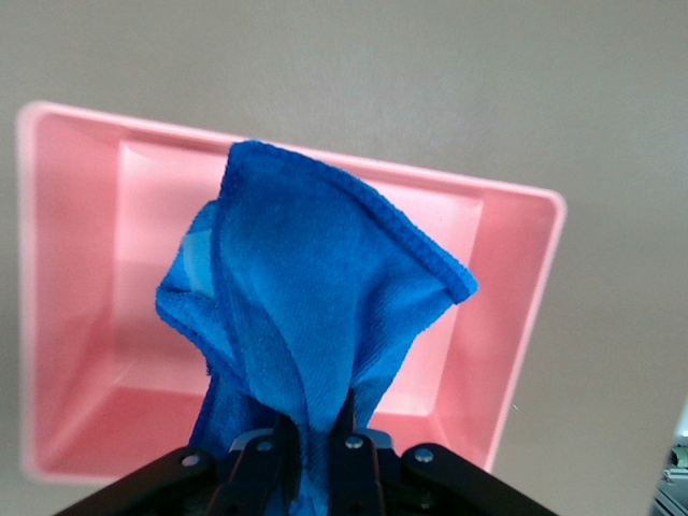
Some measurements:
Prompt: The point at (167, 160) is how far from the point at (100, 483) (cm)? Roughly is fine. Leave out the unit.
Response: 24

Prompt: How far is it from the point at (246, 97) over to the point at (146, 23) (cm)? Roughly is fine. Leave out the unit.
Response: 9

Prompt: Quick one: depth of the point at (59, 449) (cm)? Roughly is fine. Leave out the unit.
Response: 29

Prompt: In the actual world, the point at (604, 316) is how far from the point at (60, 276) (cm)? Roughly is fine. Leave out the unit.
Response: 45

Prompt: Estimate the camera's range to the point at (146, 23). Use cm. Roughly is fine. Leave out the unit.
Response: 30

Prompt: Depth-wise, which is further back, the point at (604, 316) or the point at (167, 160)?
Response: point at (604, 316)

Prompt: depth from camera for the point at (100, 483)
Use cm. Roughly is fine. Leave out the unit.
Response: 28

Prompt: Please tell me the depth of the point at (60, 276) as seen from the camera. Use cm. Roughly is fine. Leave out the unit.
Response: 27

